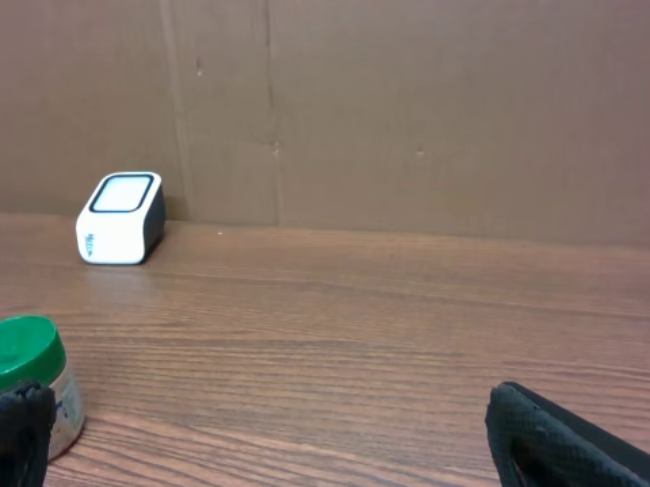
Query: Need the left-right offset of the jar wrt the fingertips.
Result: Left 17.3cm.
Query: Tell me the along-axis distance from the gripper's tips to the jar.
Result: Approximately 15.1cm.
